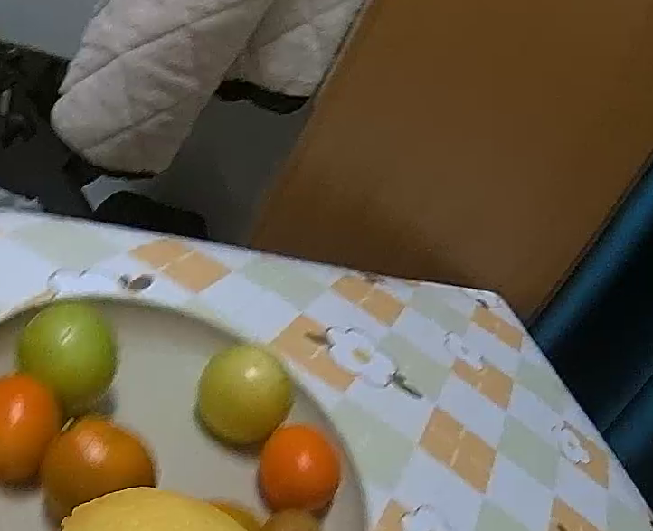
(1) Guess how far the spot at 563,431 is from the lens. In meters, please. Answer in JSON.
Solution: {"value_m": 0.53}
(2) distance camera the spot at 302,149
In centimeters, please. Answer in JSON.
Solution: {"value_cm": 66}
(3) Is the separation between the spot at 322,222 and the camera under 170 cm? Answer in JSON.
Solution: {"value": true}
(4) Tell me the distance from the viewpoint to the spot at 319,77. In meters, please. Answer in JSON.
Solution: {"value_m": 0.81}
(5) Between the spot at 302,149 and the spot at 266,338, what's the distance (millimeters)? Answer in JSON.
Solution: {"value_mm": 294}
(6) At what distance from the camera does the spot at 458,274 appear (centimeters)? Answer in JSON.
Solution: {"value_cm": 72}
